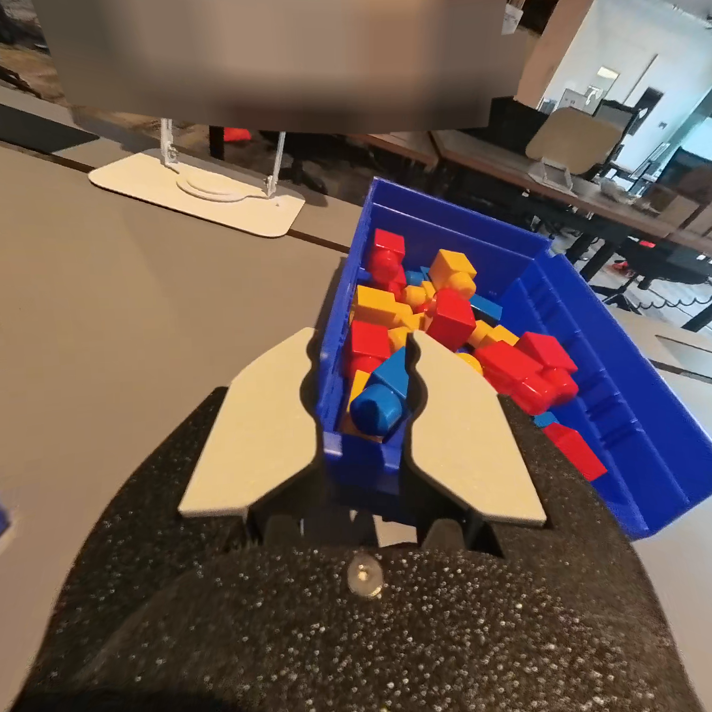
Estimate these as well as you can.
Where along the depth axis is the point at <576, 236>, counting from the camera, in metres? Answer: Depth: 3.969 m.
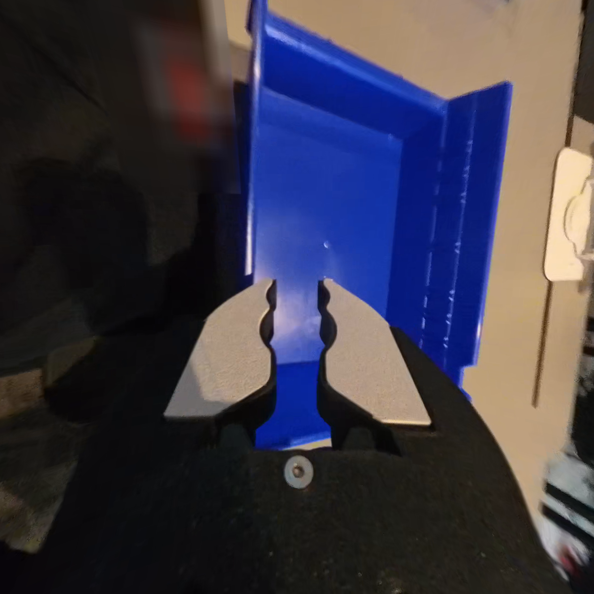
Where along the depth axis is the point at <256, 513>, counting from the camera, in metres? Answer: Depth: 0.043 m.
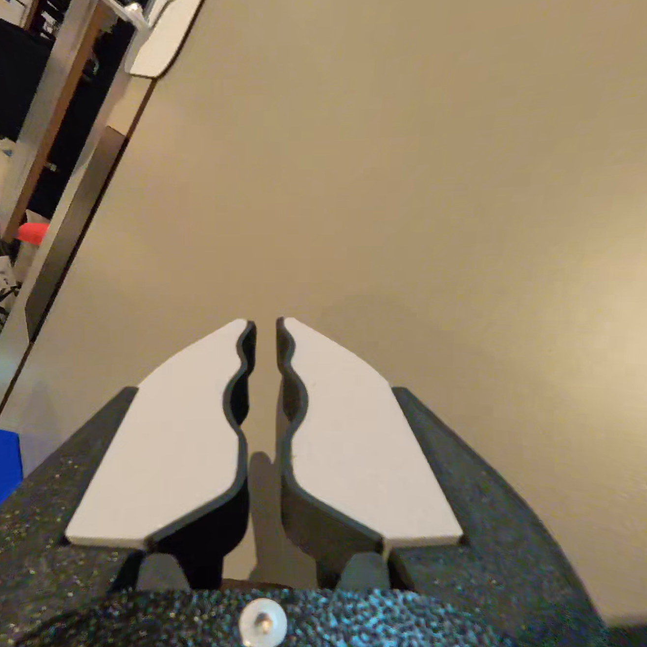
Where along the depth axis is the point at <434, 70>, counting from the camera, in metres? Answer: Depth: 0.165 m.
